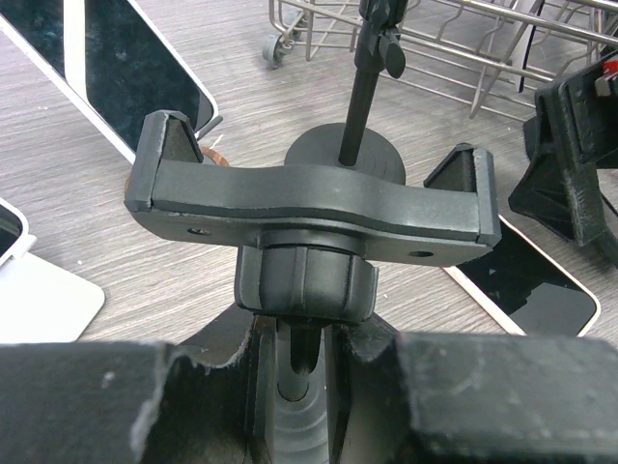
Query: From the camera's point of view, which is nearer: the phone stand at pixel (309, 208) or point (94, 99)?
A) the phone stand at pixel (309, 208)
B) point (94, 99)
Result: A)
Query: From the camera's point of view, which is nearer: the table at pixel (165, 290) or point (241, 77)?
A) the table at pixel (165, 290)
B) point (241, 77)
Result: A)
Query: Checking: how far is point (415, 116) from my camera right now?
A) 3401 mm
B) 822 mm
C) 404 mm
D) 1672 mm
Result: C)
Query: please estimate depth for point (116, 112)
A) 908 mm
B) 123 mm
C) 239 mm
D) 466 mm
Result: C)
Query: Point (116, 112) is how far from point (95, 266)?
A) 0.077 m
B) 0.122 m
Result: B)
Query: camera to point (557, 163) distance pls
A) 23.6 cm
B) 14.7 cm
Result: A)
